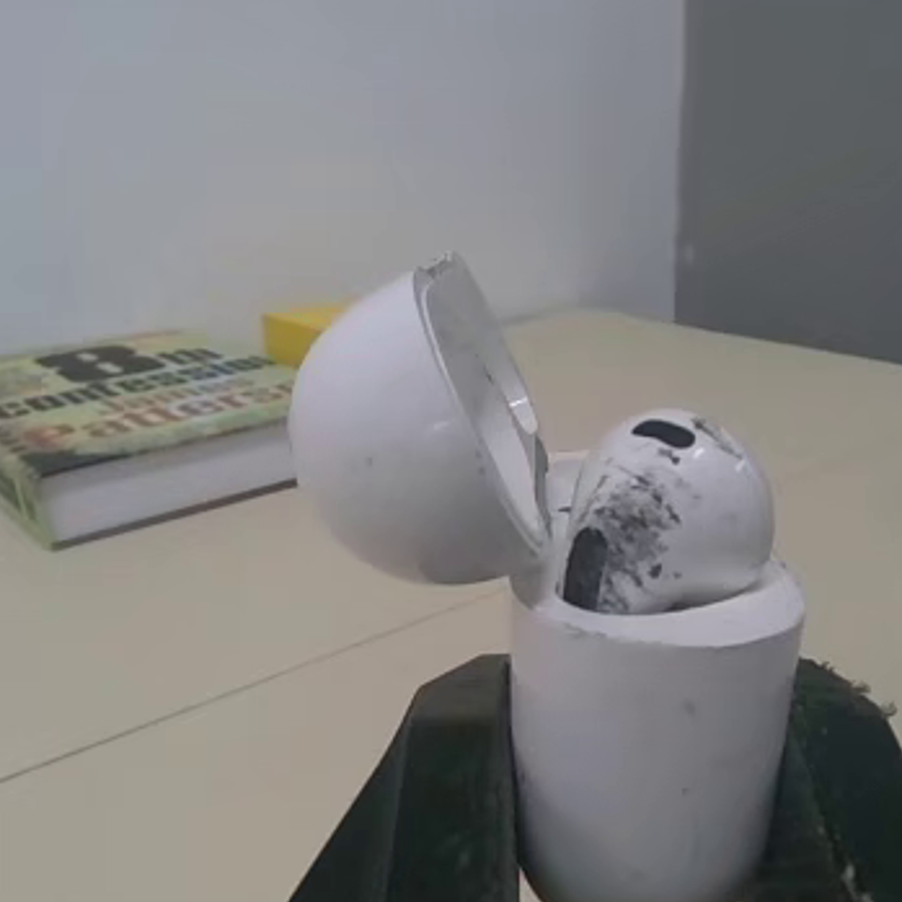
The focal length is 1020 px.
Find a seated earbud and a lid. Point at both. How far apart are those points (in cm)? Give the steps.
Seated earbud: at (670, 513), depth ≈ 6.7 cm
Lid: at (409, 427), depth ≈ 6.4 cm
Gap in the image plane ≈ 1.8 cm
Depth gap = 6.7 − 6.4 = 0.3 cm
Distance = √(gap in the image plane² + depth gap²) = √(1.8² + 0.3²) = 1.8 cm
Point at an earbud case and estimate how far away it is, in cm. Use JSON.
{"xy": [652, 761], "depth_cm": 6.8}
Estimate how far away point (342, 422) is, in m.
0.07
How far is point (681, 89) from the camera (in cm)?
84.3
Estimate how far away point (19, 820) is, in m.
0.26
